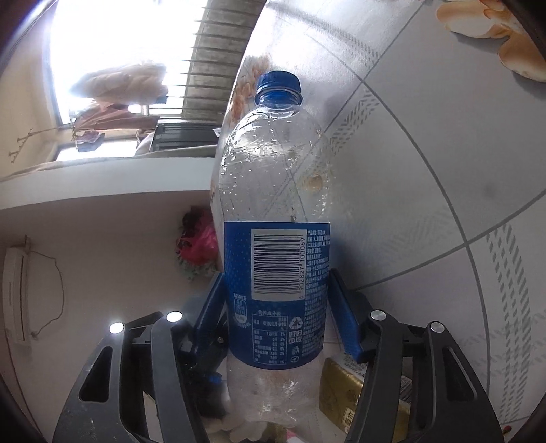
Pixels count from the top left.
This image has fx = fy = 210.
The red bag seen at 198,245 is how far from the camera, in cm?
118.2 cm.
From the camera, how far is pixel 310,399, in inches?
4.2 in.
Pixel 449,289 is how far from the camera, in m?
0.060 m.
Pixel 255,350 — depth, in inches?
3.8 in.
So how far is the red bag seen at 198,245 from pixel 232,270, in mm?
1162 mm.
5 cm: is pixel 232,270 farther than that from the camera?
Yes.
